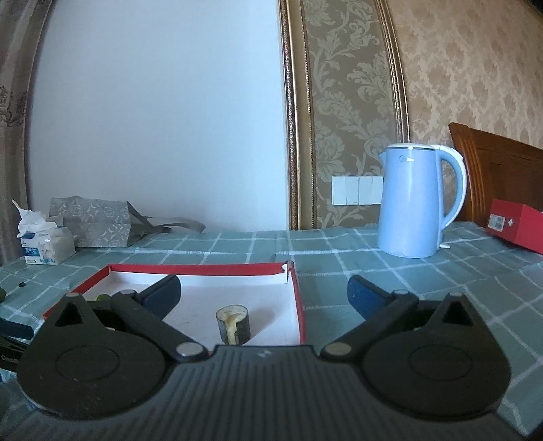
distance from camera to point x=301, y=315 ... 24.9 centimetres
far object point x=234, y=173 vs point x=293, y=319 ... point x=234, y=173
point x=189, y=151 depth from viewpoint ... 83.3 centimetres
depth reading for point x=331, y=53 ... 67.6 centimetres
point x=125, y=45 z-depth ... 74.8 centimetres
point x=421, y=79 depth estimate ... 72.1 centimetres
